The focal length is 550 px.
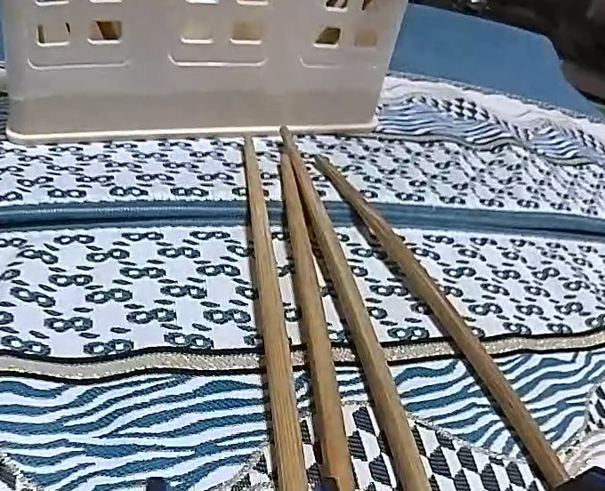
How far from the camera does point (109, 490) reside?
4.77 inches

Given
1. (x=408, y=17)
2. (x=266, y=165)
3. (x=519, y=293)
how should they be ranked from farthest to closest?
(x=408, y=17) > (x=266, y=165) > (x=519, y=293)

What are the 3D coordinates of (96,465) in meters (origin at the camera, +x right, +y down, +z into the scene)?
(-0.053, 0.056, 0.126)

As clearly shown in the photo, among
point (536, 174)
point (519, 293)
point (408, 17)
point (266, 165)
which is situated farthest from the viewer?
point (408, 17)

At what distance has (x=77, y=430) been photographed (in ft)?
0.43

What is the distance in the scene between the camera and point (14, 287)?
0.16 metres

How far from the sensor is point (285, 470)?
134 millimetres

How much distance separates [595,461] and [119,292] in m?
0.17

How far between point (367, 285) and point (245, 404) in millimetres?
72

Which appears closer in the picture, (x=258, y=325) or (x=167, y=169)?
(x=258, y=325)

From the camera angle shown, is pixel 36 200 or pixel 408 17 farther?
pixel 408 17

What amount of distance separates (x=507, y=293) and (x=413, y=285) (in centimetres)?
4.6

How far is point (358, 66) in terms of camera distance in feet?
0.88

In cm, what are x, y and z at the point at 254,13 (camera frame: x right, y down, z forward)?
(-1.8, -10.3, 22.7)

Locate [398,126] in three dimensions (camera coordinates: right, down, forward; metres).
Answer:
(0.056, -0.070, 0.312)

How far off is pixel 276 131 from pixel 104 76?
8.8cm

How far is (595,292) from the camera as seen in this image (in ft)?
0.76

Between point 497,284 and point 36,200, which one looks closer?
point 36,200

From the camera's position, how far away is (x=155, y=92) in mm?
237

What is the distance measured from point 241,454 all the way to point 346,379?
4.3cm

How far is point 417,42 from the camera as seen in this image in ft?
1.48

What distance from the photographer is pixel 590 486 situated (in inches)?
5.22

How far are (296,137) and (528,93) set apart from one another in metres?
0.27
